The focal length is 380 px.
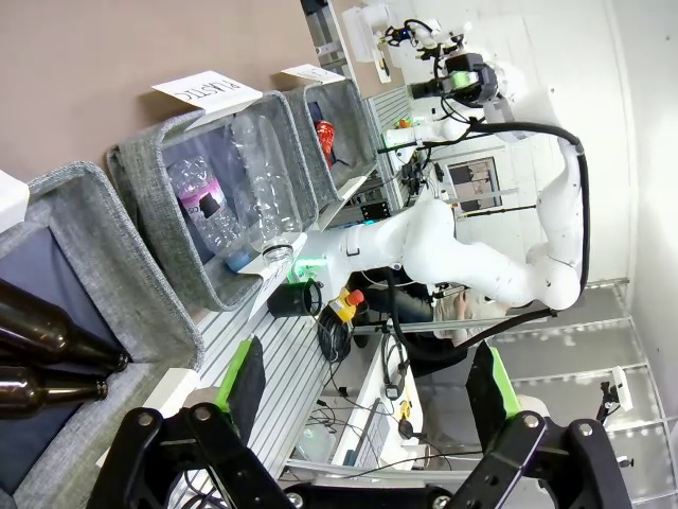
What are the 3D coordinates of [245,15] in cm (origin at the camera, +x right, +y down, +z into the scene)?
(-18.6, -48.1, 63.5)

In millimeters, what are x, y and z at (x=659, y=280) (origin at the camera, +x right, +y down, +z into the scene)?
(2615, 167, 2360)

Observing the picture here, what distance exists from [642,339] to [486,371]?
3.72 metres

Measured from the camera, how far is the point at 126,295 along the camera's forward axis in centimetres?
35.3

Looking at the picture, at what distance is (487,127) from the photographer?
68.5 cm

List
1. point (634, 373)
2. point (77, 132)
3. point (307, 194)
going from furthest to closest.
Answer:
point (634, 373) > point (307, 194) > point (77, 132)

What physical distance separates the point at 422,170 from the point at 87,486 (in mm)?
2418

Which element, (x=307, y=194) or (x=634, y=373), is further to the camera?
(x=634, y=373)

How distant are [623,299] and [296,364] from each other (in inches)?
142.84

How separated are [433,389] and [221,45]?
2942mm

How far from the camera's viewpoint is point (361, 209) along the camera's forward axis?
213.7 centimetres

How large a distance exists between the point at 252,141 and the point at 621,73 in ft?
10.93

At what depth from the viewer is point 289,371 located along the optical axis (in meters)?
0.91

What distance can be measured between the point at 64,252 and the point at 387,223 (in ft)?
2.33

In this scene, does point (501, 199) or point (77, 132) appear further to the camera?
point (501, 199)

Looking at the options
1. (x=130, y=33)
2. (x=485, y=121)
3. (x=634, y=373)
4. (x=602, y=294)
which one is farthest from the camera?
(x=602, y=294)

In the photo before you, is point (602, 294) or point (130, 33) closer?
point (130, 33)

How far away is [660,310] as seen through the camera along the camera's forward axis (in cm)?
233.8

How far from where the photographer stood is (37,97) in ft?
0.94

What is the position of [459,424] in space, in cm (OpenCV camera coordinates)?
(89.5, 123.1, 260.3)

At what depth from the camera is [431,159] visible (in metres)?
2.62

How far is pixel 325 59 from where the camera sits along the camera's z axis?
173.3 cm

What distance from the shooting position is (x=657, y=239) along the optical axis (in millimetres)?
2368
